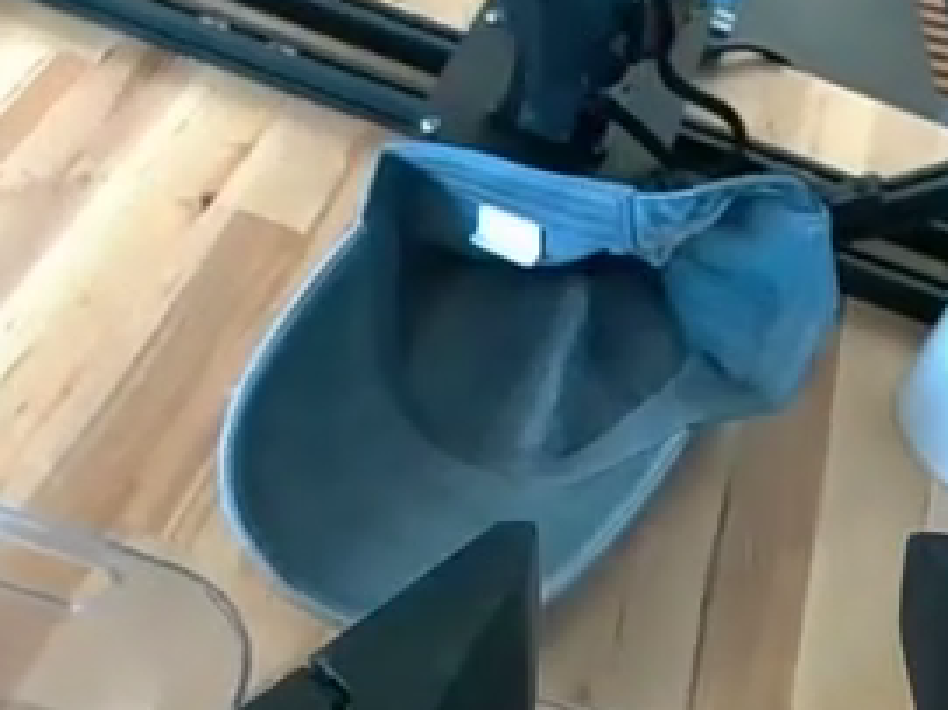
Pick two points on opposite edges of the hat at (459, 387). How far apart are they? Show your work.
True size ~ 20.2 cm
Endpoints: (250, 368), (755, 414)
Apparent size = sqrt((755 - 250)**2 + (414 - 368)**2) = 507 px
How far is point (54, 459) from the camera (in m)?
0.427
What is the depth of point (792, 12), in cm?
237.2
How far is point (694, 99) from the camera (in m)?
0.613
